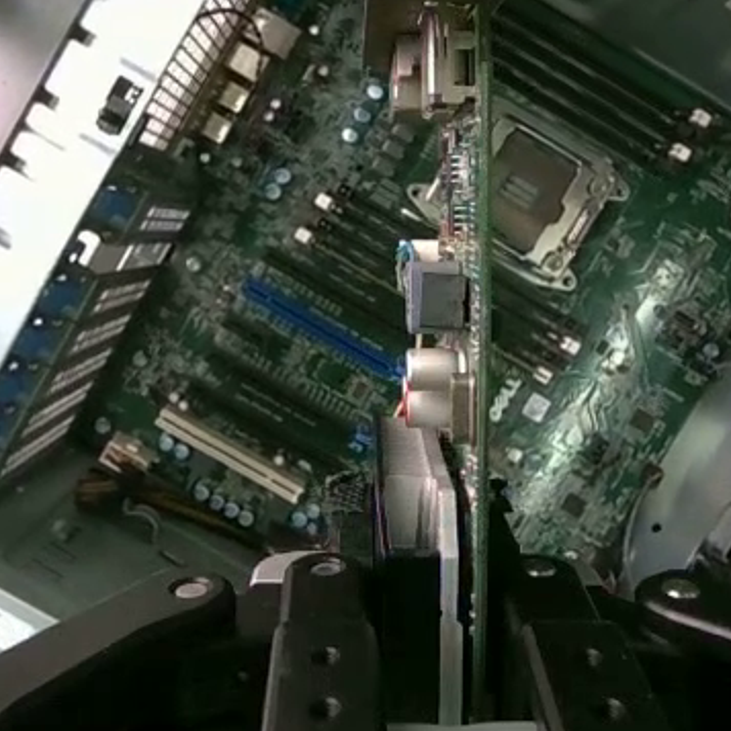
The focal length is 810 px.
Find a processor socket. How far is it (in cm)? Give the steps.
Pixel: (551, 193)
Edge pixels: (514, 259), (559, 147)
Size in pixels = √((559 − 514)² + (259 − 147)²) = 121 px
Physical size ≈ 6.4 cm
Distance = focal length × physical size ÷ size in pixels = 810 × 6.4 ÷ 121 = 42.8 cm
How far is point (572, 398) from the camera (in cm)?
43.6
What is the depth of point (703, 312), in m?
0.435
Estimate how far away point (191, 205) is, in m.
0.413
